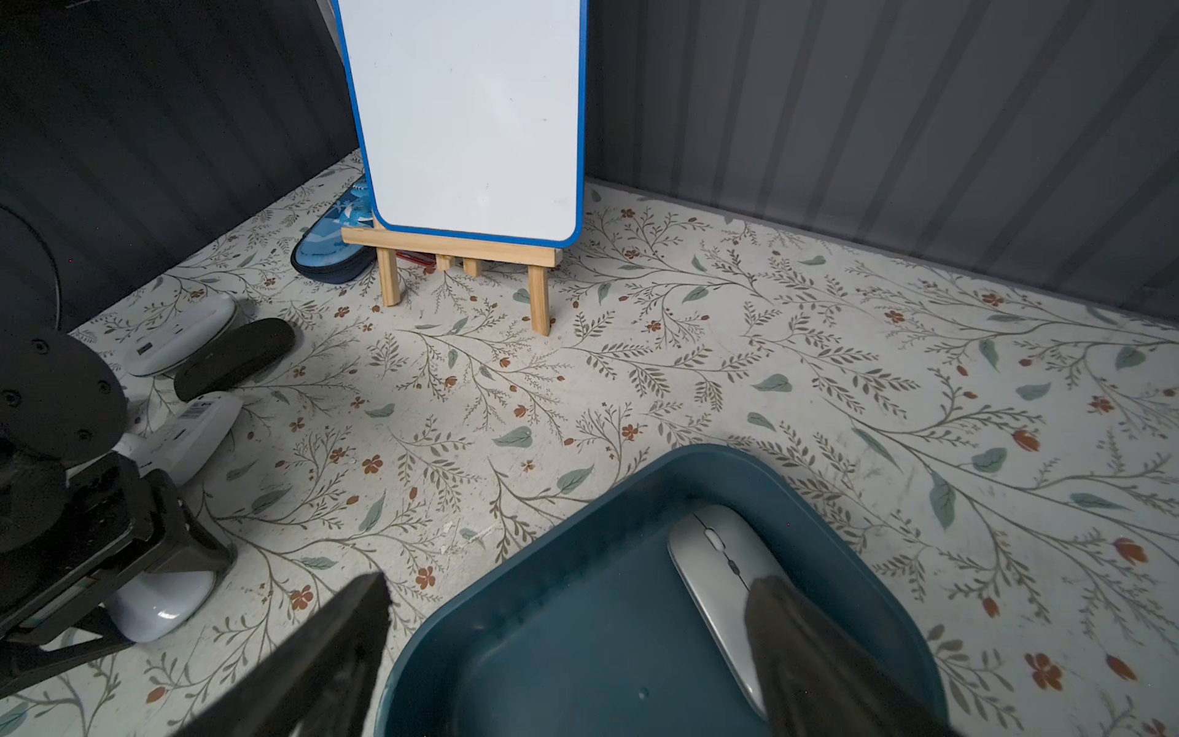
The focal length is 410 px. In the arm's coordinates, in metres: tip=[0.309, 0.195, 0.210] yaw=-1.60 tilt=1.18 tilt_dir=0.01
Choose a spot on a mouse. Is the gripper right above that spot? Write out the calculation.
Mouse: at (722, 556)
Spot straight below the gripper: (600, 687)
Offset right in the picture ≈ 0.078 m
Offset up in the picture ≈ 0.059 m
Picture right, in the arm's axes = (cos(yaw), sin(yaw)) = (cos(-1.60), sin(-1.60)) = (-0.029, -1.000)
Picture up, in the arm's axes = (-sin(yaw), cos(yaw)) = (1.000, -0.029)
Move = offset right × picture right + offset up × picture up = 0.078 × (-0.029, -1.000) + 0.059 × (1.000, -0.029) = (0.057, -0.080) m
Goal = tip + move = (0.309, 0.195) + (0.057, -0.080) = (0.366, 0.115) m
Length of the move = √(0.057² + (-0.080)²) = 0.098 m
Lined up (within 0.02 m)? 0.098 ≥ 0.02, so no
